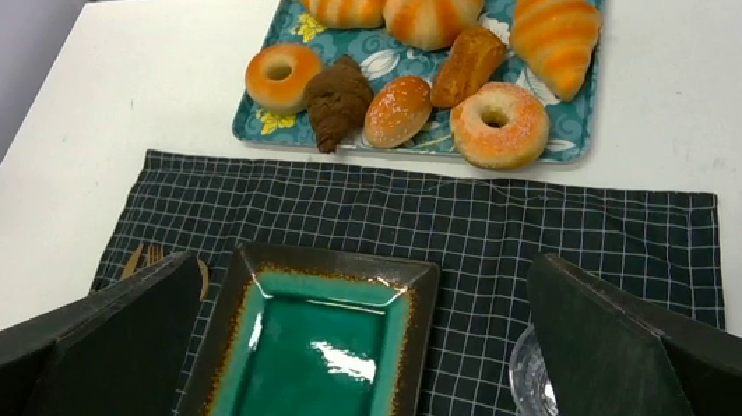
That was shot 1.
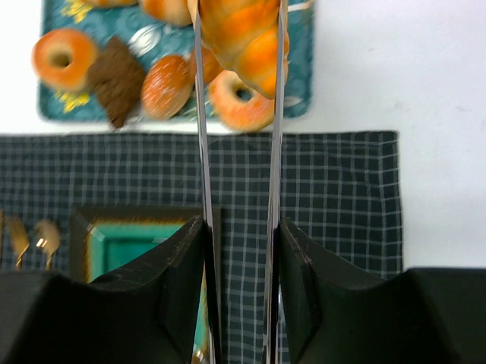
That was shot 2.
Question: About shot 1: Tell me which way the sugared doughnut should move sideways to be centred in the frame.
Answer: left

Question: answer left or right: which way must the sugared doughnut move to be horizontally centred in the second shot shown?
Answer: right

